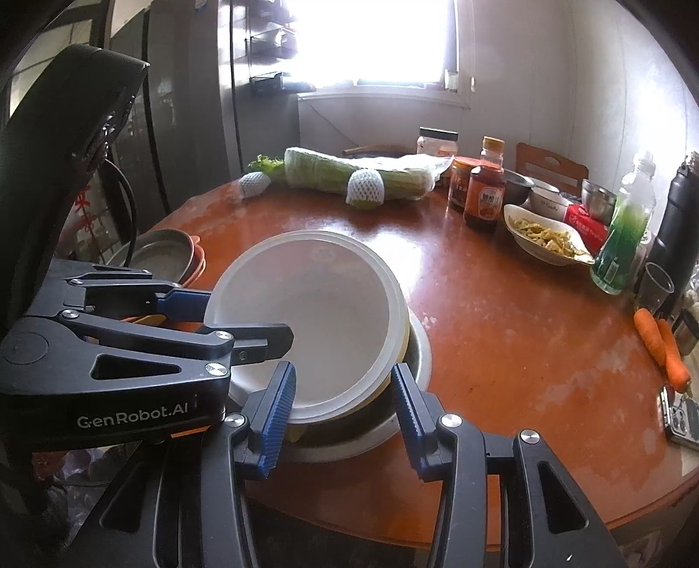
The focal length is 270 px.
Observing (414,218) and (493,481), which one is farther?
(414,218)

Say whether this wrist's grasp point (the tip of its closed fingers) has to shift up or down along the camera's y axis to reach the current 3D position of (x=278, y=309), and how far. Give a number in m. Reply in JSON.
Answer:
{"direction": "up", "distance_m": 0.030}

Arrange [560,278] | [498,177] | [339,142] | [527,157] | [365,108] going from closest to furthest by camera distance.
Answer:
[560,278] → [498,177] → [527,157] → [365,108] → [339,142]

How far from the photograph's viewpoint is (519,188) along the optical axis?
45.0cm

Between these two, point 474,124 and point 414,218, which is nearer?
point 414,218

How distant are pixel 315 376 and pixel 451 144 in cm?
59.2

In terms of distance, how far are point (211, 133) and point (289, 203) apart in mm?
694

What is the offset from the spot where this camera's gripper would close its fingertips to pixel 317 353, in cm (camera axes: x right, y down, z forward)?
(-1.7, -0.5, 2.7)

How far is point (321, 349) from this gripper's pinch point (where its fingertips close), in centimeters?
3.2

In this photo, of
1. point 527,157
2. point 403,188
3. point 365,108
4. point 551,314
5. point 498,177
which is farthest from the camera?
point 365,108

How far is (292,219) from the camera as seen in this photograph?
0.41 meters

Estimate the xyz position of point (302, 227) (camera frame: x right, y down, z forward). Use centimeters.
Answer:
(-6.2, -10.5, 38.5)

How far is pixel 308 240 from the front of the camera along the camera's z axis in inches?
6.15

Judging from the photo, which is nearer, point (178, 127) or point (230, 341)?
point (230, 341)

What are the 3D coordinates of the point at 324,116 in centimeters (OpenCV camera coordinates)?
(-11.2, -100.3, 123.1)

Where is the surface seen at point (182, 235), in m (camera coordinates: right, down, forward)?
(-0.197, -0.076, 0.277)

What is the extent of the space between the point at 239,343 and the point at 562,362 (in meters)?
0.27

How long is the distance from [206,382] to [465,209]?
44.5 cm

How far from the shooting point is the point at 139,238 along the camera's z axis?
274mm

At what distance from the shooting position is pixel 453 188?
0.44m

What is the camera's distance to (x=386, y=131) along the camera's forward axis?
122.0cm

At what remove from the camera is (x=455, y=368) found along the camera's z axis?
0.646 feet

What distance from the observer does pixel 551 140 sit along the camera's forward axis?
3.056 feet

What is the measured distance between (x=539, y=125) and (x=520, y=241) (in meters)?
1.26

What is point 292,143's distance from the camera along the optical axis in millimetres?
1266

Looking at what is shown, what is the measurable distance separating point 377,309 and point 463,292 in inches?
6.38

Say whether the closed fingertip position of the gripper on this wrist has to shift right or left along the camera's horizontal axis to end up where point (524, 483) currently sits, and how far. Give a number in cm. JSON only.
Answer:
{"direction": "right", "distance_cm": 4.6}
